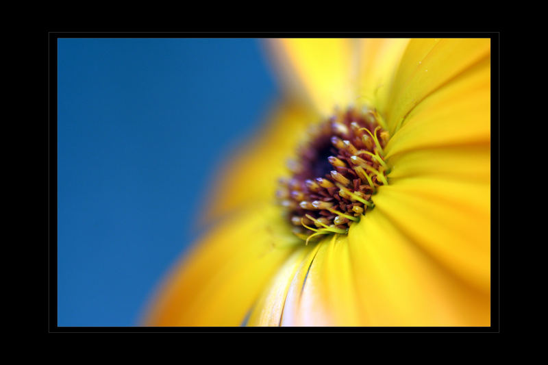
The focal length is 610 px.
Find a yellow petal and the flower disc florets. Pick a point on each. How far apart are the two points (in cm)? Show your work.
Yellow petal: at (225, 271), depth ≈ 5.8 cm
Flower disc florets: at (335, 174), depth ≈ 5.1 cm
Offset across the image ≈ 1.3 cm
Depth offset = 5.8 - 5.1 = 0.7 cm
Distance = sqrt(offset across the image^2 + depth offset^2) = sqrt(1.3^2 + 0.7^2) = 1.5 cm
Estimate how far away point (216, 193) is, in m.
0.073
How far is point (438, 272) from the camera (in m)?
0.044
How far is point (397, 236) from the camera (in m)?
0.045
